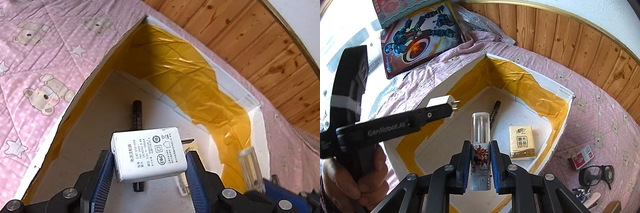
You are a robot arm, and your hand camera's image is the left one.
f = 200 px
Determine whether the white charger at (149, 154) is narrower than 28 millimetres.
No
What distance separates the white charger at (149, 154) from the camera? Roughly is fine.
Depth: 110 millimetres.
